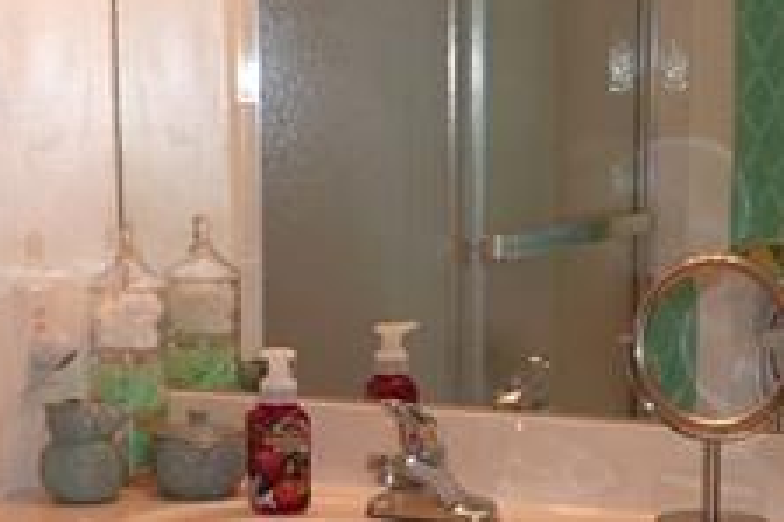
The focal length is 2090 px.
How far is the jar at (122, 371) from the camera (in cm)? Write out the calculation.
Edge pixels: (132, 240), (131, 478)
Actual size: about 27.6 cm
Size in pixels = sqrt((132 - 131)^2 + (478 - 240)^2) = 238 px
Distance from the camera = focal length * actual size / size in pixels = 2090 * 27.6 / 238 = 242.4 cm
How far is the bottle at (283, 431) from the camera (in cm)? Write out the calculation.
Edge pixels: (278, 346), (278, 515)
Actual size: about 18.4 cm
Size in pixels = 515 - 346 = 169 px
Distance from the camera = focal length * actual size / size in pixels = 2090 * 18.4 / 169 = 227.6 cm
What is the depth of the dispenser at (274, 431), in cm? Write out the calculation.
Edge pixels: (278, 346), (278, 515)
Actual size: about 18.4 cm
Size in pixels = 515 - 346 = 169 px
Distance from the camera = focal length * actual size / size in pixels = 2090 * 18.4 / 169 = 227.6 cm
